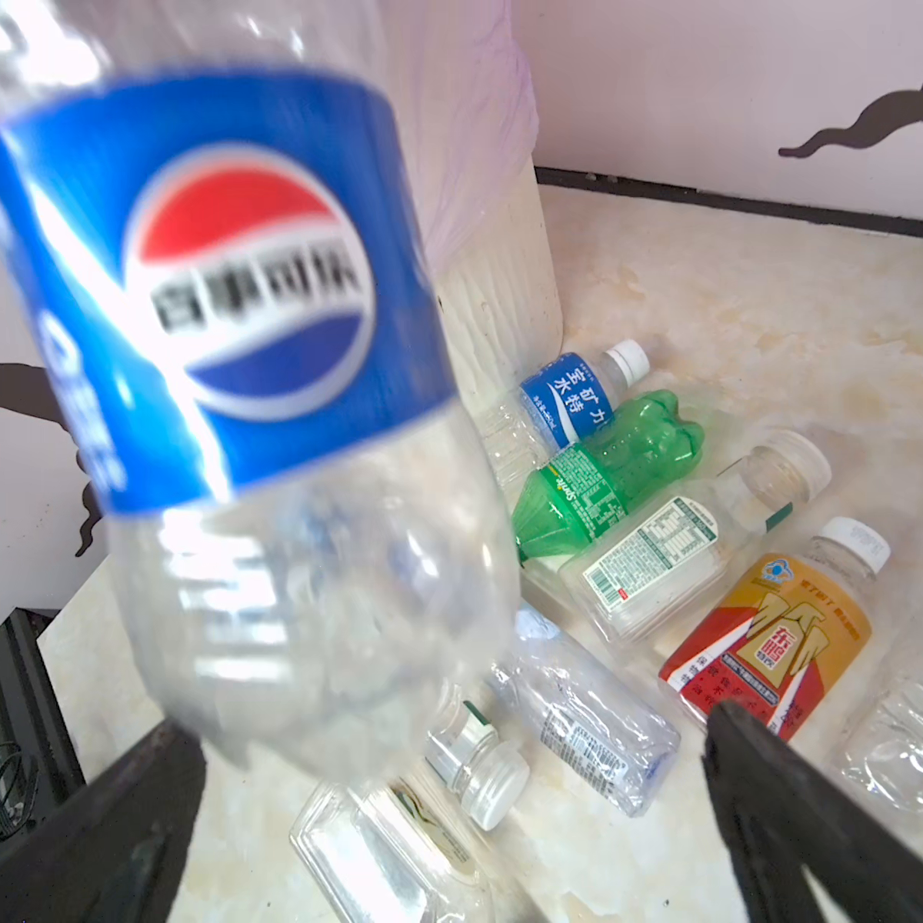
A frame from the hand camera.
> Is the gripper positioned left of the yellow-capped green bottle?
Yep.
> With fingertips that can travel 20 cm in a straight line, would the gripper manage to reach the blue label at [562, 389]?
Nope.
